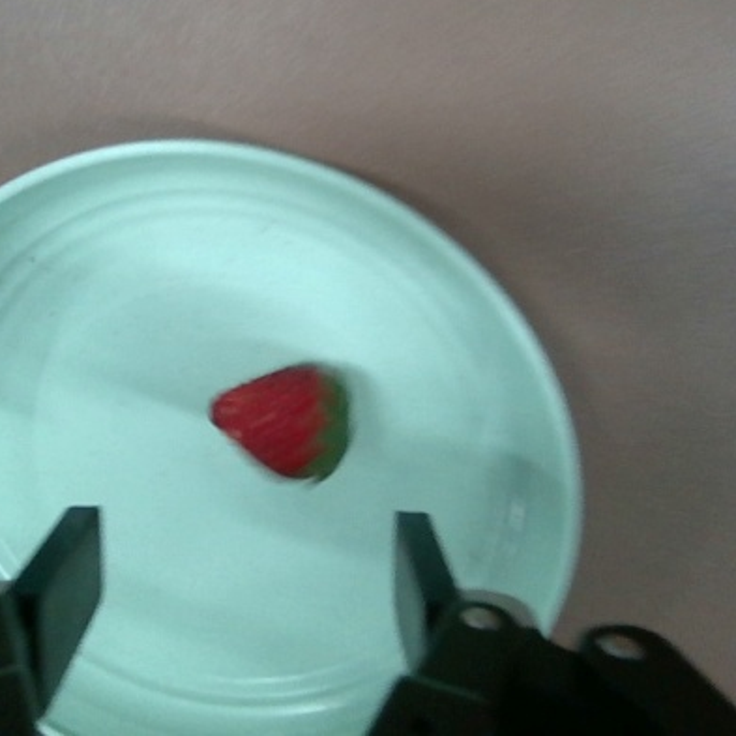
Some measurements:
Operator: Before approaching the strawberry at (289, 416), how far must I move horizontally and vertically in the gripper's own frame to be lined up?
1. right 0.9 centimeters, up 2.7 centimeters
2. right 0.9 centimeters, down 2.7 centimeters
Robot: 1
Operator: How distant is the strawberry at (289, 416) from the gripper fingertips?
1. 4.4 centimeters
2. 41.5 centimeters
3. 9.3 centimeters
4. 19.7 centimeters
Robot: 1
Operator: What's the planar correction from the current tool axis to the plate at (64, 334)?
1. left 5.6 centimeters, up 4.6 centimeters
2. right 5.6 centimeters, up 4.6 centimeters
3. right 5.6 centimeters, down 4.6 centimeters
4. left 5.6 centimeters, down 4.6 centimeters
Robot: 1
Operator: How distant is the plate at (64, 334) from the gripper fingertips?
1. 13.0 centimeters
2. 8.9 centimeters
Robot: 2
